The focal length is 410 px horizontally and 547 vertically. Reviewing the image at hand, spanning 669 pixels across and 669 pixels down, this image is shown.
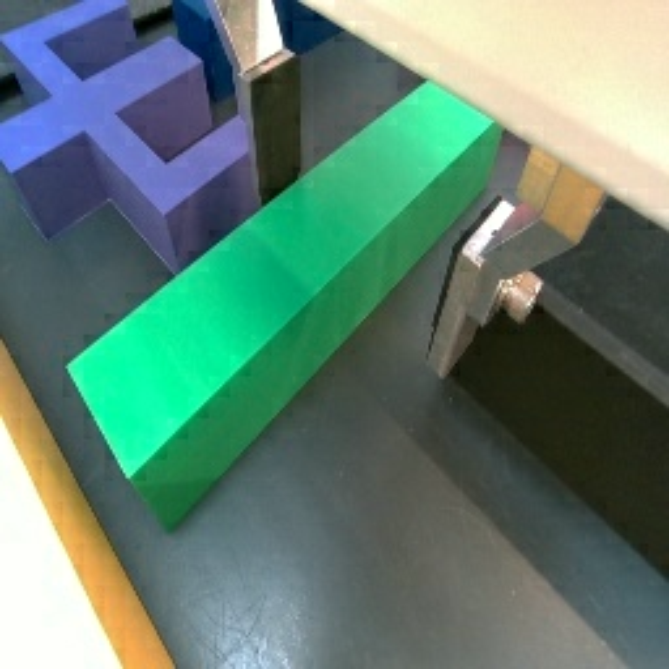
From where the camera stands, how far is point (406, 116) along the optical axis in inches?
7.26

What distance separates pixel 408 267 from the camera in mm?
189

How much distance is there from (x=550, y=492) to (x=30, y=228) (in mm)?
244

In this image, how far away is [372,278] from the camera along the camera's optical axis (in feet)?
0.537

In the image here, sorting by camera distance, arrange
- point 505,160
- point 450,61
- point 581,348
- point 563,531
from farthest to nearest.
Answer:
point 505,160
point 563,531
point 581,348
point 450,61

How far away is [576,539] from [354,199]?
0.119m

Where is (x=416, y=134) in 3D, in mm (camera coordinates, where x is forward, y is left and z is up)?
(178, -39, 67)

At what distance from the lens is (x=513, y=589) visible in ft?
0.427

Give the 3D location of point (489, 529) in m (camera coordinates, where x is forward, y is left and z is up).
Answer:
(0.139, -0.056, -0.049)

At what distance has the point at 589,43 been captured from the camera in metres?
0.056

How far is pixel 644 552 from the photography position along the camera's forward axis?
0.134 meters

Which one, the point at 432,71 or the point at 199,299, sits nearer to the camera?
the point at 432,71

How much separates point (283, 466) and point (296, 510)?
0.043 ft

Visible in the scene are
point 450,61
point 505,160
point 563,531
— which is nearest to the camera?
point 450,61

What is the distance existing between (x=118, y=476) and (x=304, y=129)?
17.2 cm

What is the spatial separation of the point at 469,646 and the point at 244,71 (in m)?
0.162

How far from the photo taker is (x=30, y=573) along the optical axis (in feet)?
0.259

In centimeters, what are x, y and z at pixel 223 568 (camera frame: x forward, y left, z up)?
(13.1, 3.3, -5.6)

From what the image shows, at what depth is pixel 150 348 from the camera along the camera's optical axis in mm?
124

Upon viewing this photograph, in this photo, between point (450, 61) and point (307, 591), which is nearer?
point (450, 61)

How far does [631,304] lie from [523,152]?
0.331 feet

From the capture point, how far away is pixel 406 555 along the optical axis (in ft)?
0.440

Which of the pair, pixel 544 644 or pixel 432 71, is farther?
pixel 544 644
